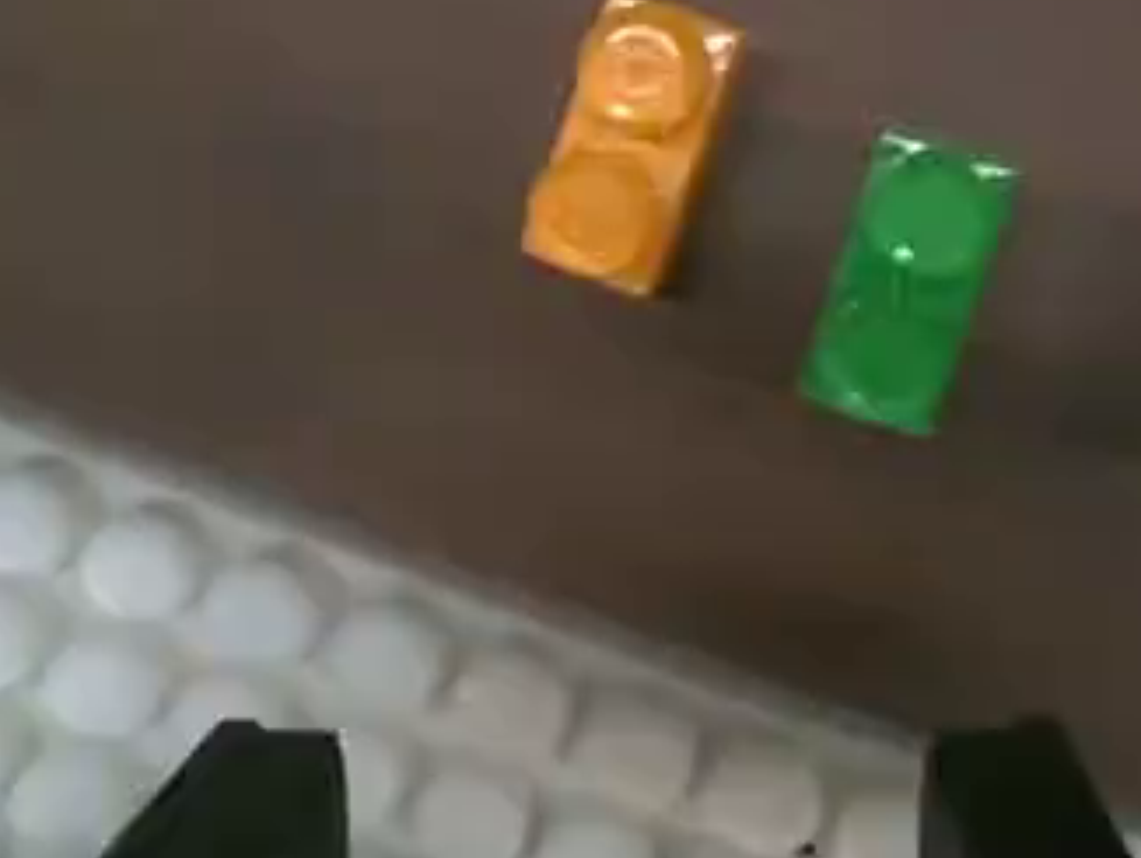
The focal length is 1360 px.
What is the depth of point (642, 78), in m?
0.279
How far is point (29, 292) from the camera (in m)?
0.350
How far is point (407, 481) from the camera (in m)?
0.347
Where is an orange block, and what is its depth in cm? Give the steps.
Position in the image: (628, 145)
Edges: (585, 278), (676, 5)
Span in pixels = sqrt((676 - 585)**2 + (278 - 5)**2) = 288 px
True span ~ 5.9 cm
Distance from the camera = focal length * true span / span in pixels = 1360 * 5.9 / 288 = 27.9 cm
